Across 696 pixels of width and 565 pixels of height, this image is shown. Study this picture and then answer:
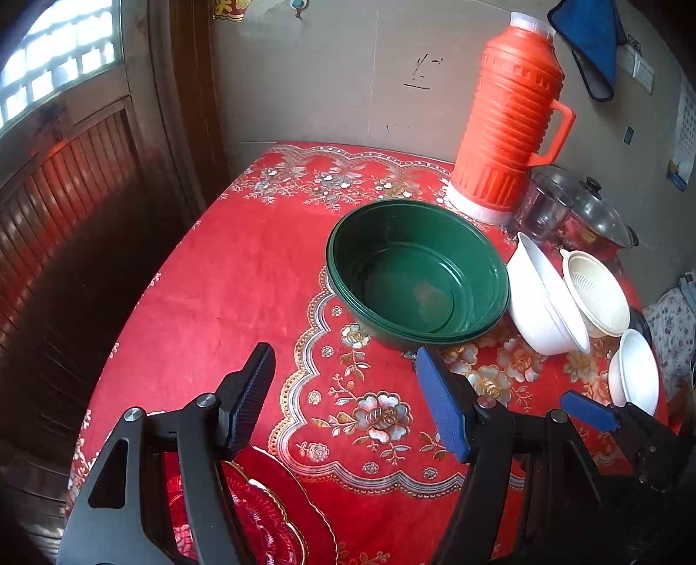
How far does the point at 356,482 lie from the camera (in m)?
0.166

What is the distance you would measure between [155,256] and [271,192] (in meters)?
0.343

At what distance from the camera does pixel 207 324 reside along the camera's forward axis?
247mm

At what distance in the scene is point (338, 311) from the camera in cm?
26.6

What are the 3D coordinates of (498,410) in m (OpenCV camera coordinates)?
(0.048, 0.039, 0.067)

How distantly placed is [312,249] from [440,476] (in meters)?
0.277

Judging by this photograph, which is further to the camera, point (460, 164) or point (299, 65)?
point (299, 65)

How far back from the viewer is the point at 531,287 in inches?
7.49

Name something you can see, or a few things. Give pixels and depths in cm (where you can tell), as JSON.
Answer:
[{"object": "green bowls", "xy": [418, 274], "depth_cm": 29.7}, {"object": "red plate", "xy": [261, 509]}]

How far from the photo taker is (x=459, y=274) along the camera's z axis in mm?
291

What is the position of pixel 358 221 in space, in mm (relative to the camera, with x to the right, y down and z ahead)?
(13, -64, 269)

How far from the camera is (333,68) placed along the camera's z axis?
411 millimetres

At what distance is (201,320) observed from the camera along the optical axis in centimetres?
24.9

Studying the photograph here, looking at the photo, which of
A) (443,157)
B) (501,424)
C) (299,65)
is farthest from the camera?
(443,157)

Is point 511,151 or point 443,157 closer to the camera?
point 511,151

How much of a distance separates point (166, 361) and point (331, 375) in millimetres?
166

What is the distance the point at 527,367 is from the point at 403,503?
0.614 ft

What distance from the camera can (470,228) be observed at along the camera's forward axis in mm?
269
